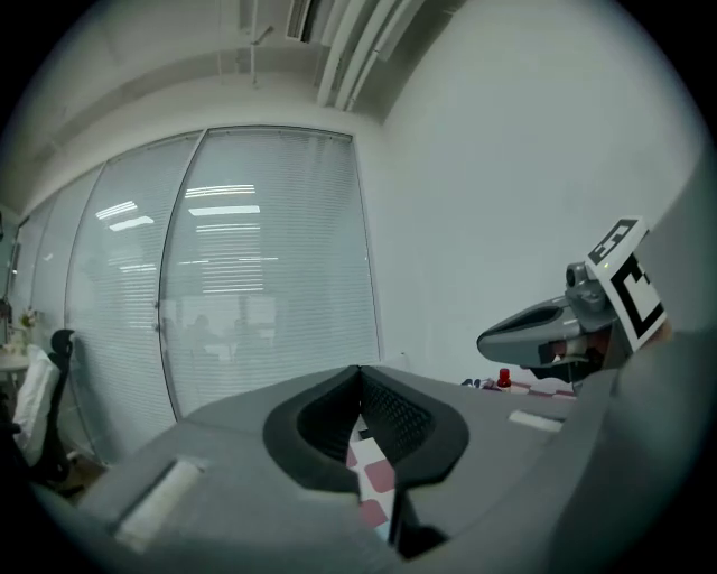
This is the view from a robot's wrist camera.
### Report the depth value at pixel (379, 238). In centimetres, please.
approximately 91.4 centimetres

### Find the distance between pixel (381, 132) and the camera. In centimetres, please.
approximately 112.2 centimetres

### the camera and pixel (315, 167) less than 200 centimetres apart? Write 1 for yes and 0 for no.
1

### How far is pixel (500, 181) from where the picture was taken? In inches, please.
approximately 17.4 inches

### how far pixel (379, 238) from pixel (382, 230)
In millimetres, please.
approximately 58 millimetres

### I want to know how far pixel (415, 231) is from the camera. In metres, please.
approximately 0.916 metres

